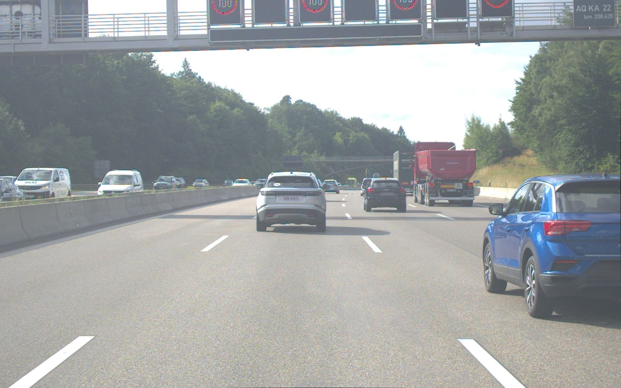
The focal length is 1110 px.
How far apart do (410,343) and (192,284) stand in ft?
19.7

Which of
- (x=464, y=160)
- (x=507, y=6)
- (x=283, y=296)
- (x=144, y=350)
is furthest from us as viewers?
(x=464, y=160)

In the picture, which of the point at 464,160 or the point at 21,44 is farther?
the point at 464,160

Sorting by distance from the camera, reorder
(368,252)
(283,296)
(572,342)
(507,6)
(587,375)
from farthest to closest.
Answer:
(507,6) → (368,252) → (283,296) → (572,342) → (587,375)

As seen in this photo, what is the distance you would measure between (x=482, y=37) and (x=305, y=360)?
39.1m

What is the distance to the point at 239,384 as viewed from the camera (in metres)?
8.18

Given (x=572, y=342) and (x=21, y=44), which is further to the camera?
(x=21, y=44)

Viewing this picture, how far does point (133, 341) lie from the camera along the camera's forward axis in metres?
10.1

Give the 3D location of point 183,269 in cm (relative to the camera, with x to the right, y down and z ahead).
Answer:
(-202, 127, 1790)

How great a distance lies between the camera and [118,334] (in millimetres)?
10662

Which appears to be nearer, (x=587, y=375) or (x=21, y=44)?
(x=587, y=375)

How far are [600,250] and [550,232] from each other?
1.37 metres

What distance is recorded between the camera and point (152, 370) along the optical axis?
8.62 m

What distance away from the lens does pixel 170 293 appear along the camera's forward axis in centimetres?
1429

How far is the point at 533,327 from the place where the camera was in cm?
1134

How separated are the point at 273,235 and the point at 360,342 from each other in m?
18.0

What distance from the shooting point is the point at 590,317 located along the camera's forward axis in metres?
10.3

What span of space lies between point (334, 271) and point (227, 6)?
3080 centimetres

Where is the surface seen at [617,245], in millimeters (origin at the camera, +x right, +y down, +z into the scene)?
(2802, 499, 10034)

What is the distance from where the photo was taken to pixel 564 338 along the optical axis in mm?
10445

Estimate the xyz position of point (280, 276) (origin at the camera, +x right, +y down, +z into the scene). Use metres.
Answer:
(-0.43, 1.31, 16.92)

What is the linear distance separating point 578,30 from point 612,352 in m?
39.0

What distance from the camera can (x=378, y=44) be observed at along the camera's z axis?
4841 centimetres
